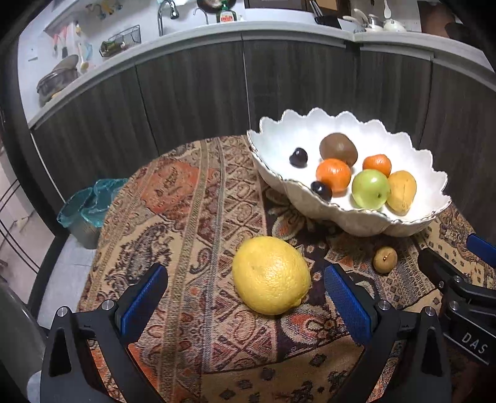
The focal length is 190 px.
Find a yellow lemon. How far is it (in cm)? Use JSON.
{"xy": [271, 274], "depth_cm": 11.1}
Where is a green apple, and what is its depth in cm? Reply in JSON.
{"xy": [371, 189], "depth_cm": 17.3}
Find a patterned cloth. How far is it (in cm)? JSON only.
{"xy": [185, 213], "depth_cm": 22.5}
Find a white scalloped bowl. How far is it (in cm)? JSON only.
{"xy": [272, 146], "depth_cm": 26.7}
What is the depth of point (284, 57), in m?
0.500
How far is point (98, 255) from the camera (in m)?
0.180
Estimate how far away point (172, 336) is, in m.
0.120
